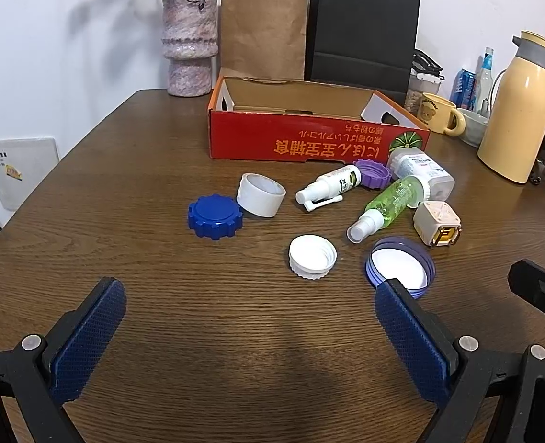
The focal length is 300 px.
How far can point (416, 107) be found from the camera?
2.187 feet

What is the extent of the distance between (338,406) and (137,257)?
20.0cm

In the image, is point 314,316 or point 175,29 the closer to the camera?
point 314,316

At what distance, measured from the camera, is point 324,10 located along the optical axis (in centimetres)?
51.3

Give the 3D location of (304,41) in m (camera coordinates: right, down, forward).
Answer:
(0.083, -0.414, 0.595)

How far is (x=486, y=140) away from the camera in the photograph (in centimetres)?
49.3

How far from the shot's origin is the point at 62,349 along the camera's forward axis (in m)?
0.059

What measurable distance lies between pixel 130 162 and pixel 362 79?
1.767 ft

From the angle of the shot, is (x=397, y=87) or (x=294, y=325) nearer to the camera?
(x=294, y=325)

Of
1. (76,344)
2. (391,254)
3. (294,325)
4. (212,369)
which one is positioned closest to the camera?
(76,344)

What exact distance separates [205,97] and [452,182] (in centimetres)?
54.1

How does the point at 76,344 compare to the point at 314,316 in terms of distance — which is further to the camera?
the point at 314,316

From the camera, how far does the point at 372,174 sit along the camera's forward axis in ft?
1.184

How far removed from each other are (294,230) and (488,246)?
25.1 centimetres

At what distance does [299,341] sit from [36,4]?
100.9cm

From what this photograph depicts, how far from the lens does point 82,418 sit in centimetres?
12.6

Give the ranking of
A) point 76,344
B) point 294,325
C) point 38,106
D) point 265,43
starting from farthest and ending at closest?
point 38,106 > point 265,43 > point 294,325 > point 76,344

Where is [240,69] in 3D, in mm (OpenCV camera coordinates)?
(-71, -359, 630)

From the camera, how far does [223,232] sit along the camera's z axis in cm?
27.1

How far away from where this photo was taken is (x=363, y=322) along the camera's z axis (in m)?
0.216

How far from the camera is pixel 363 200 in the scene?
0.347 meters

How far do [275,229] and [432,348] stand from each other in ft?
0.751

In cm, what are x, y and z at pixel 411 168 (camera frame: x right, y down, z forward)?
(18.1, -6.4, 35.0)
